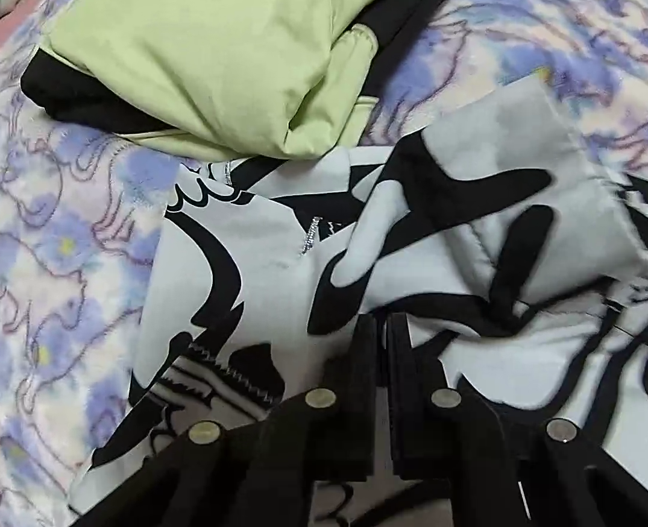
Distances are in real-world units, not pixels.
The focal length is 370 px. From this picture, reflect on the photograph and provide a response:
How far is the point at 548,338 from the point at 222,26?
0.22 metres

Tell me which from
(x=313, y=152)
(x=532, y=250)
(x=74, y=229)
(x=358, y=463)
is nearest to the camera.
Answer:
(x=358, y=463)

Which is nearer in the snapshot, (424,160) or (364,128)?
(424,160)

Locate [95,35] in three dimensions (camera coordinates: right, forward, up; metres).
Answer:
(-0.151, 0.169, 0.136)

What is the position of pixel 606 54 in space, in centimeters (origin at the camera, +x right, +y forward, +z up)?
(21.1, 18.8, 15.7)

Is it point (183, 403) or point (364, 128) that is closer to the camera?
point (183, 403)

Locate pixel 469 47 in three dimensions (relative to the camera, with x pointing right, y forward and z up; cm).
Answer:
(9.3, 20.1, 14.1)

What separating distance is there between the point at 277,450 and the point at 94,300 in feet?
0.60

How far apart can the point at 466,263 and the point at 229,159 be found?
12.6cm

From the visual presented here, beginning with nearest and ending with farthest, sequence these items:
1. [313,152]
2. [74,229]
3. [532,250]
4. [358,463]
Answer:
[358,463] < [532,250] < [313,152] < [74,229]

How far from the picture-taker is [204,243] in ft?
0.59

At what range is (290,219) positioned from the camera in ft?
0.56

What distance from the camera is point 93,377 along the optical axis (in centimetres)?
18.2

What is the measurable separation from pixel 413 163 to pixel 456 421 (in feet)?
0.29

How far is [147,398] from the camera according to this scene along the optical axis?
143mm

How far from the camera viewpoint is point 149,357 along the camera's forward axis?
0.17 meters

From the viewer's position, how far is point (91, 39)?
16.7 cm

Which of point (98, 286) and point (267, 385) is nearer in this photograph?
point (267, 385)

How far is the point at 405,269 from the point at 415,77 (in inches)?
5.34

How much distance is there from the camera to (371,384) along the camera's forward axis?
0.08 metres

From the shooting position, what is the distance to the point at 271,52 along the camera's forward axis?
0.512 ft

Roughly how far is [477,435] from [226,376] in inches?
4.23

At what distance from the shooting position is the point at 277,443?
2.65 inches
